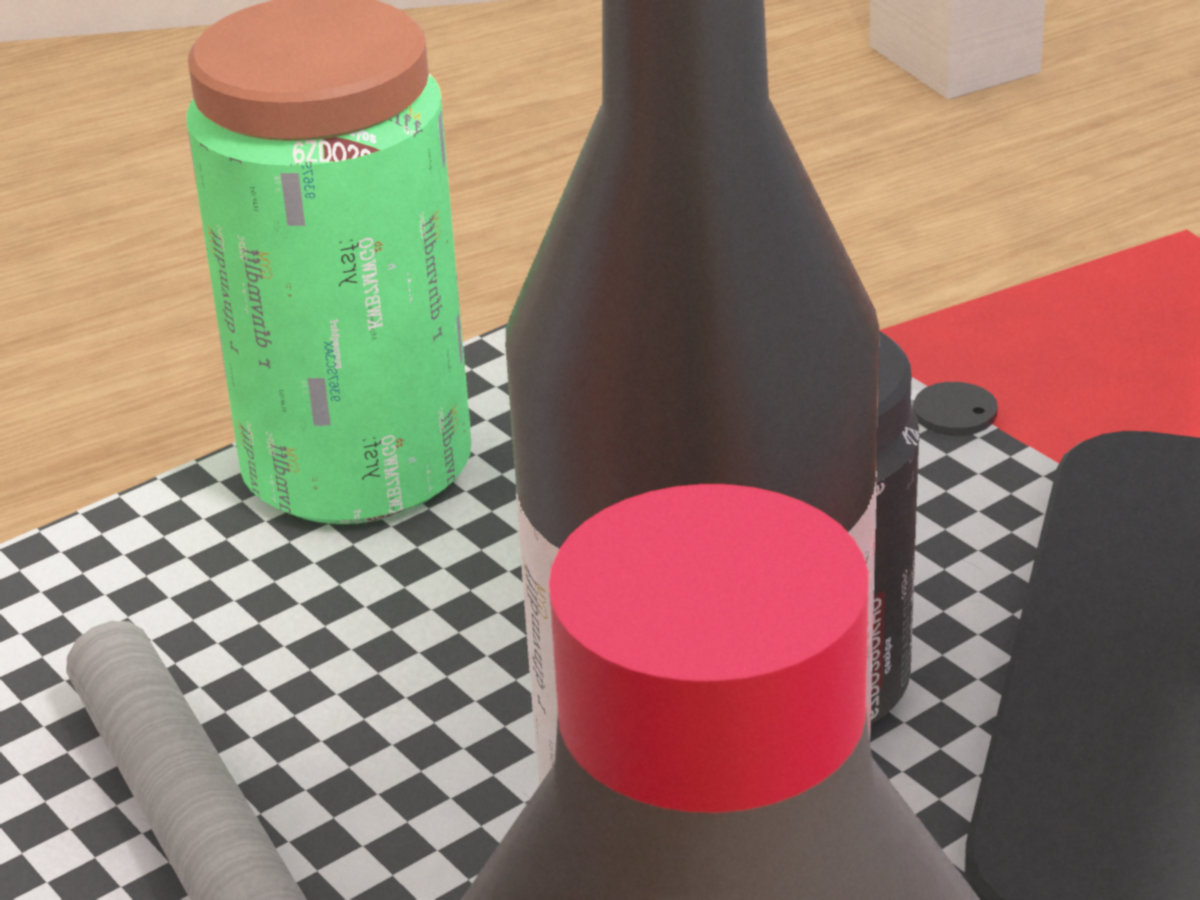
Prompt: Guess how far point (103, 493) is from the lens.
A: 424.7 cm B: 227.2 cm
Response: B

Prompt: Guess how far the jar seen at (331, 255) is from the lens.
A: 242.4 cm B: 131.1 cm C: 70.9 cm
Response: C

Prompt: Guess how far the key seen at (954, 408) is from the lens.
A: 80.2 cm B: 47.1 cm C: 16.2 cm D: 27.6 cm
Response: A

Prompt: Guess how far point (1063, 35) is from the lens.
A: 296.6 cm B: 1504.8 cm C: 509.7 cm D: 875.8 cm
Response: A

